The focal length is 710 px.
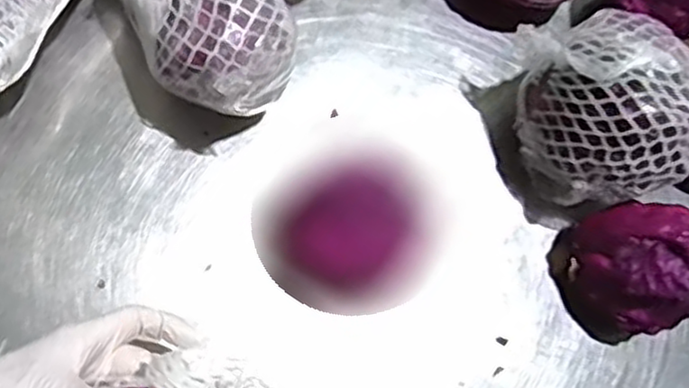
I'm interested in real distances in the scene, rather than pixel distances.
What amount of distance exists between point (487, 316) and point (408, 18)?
0.823ft

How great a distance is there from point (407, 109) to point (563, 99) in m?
0.119

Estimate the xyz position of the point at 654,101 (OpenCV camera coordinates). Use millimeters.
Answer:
(191, -58, 511)

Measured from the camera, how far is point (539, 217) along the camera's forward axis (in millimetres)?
604

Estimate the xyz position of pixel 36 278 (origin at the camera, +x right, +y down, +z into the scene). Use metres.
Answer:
(-0.232, 0.064, 0.503)

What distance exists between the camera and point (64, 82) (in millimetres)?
549

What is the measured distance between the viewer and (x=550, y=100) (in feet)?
1.796

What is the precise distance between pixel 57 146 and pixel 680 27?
47.8cm

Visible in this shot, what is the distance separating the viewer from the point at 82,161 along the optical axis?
536mm

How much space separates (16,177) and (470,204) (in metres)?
0.359

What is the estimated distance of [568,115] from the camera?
539mm

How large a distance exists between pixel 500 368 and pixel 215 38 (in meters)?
0.322

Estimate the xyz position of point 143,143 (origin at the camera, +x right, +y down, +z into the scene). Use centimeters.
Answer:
(-16.0, -4.1, 54.8)

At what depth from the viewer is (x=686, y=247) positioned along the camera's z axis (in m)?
0.526

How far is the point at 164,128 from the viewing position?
21.84 inches

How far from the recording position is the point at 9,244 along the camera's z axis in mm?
502

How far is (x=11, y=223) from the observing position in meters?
0.508
